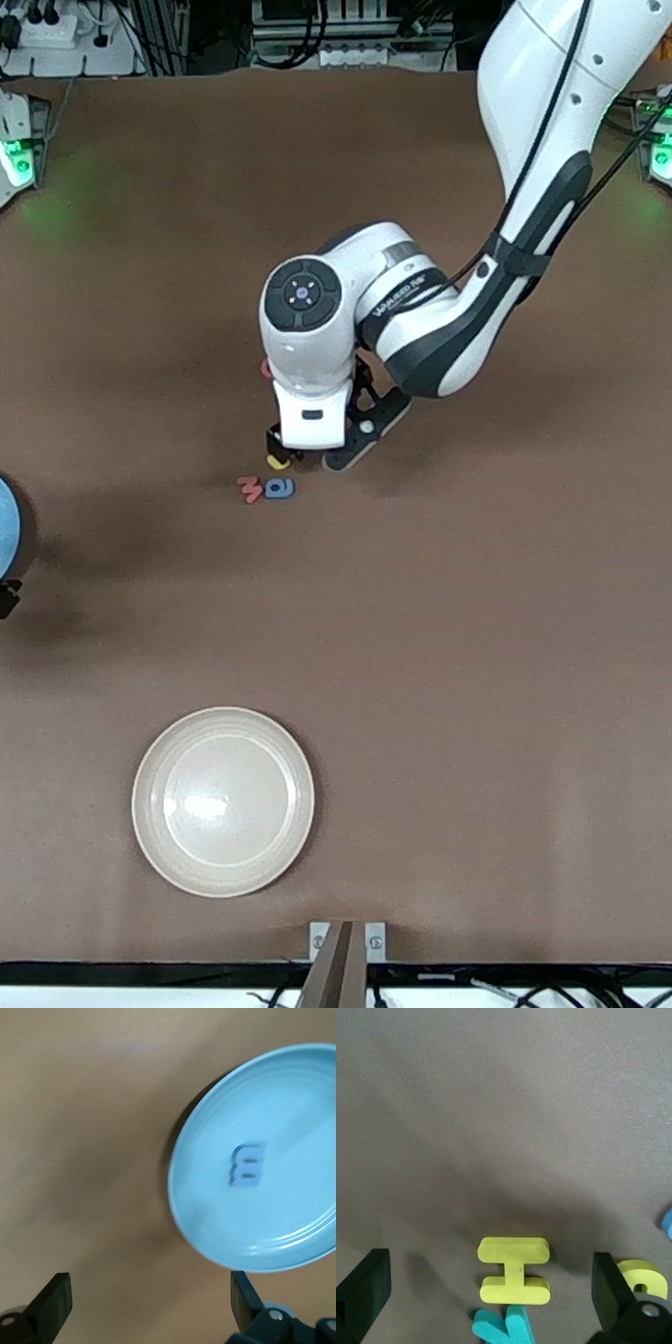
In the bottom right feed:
wrist cam: the teal letter at pixel (507,1330) above or below the jaws' center line, how far
(Unit: cm) Format: JSON Count up as positive.
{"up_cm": -2.7}
hmm, the yellow letter at pixel (514,1270)... left of my hand or right? Format: JSON
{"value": "right"}
How far apart sideways are the gripper tips and the teal letter at pixel (507,1330), and in what direction in cm? Format: JSON Use signs: + is right.
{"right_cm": 0.7}
